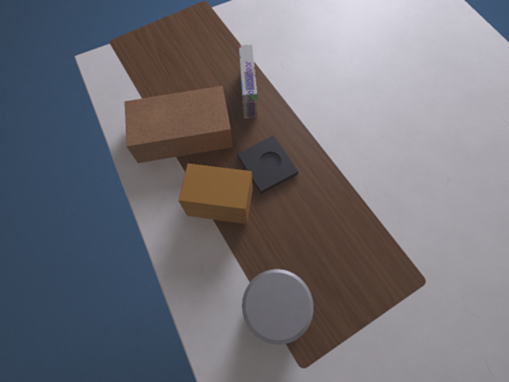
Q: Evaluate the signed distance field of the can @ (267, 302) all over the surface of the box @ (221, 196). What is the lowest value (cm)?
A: 9.0 cm
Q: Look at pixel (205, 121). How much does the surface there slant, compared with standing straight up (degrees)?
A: 90 deg
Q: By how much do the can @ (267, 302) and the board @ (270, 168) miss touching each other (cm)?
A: 13.2 cm
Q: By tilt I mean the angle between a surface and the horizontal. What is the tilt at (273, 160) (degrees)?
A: 1 deg
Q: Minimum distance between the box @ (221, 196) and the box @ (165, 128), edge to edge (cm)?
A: 4.9 cm
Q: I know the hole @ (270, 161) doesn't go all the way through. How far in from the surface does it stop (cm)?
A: 0.5 cm
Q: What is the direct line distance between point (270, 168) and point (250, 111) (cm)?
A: 10.2 cm
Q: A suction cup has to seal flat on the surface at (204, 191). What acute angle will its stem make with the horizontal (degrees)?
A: 90 deg
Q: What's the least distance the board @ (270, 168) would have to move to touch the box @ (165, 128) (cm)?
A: 1.9 cm
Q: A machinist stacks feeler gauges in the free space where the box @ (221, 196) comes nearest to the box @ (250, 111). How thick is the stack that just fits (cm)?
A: 12.5 cm
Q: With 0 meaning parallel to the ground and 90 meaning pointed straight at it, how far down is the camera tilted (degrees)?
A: 67 deg
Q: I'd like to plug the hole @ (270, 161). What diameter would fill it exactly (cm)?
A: 3.3 cm
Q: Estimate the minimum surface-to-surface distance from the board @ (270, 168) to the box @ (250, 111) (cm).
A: 4.8 cm
